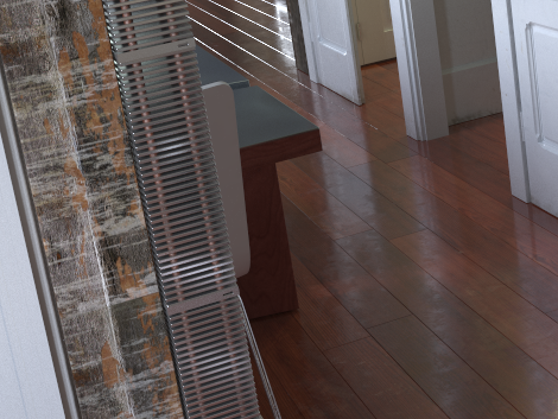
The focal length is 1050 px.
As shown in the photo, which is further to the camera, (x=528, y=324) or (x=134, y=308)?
(x=528, y=324)

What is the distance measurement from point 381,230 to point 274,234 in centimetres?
62

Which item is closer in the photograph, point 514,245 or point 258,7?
point 514,245

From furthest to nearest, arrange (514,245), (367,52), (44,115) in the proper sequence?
1. (367,52)
2. (514,245)
3. (44,115)

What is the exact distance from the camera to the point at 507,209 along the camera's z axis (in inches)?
137

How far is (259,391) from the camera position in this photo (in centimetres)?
271

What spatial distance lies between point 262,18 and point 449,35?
2.90 m

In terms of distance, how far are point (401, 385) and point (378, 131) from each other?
1941 mm

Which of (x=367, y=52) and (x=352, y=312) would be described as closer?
(x=352, y=312)

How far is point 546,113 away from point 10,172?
2129mm

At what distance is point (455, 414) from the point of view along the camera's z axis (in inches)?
97.8

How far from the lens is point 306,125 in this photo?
2468 mm

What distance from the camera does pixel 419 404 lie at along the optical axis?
2.55 m

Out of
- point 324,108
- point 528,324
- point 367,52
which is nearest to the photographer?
point 528,324

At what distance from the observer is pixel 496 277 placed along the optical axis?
306 cm

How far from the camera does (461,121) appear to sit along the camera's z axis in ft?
14.3

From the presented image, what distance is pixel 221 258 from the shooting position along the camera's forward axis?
1.62m

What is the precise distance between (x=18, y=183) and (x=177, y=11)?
34cm

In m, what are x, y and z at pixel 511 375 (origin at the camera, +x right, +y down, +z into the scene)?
(0.55, 0.39, 2.59)

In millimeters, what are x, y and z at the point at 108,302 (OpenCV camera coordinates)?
(-255, 136, 1611)

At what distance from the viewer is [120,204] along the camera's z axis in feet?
5.15

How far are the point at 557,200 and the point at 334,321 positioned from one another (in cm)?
87

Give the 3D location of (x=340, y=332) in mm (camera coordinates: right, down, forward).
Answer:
(165, 327, 2909)
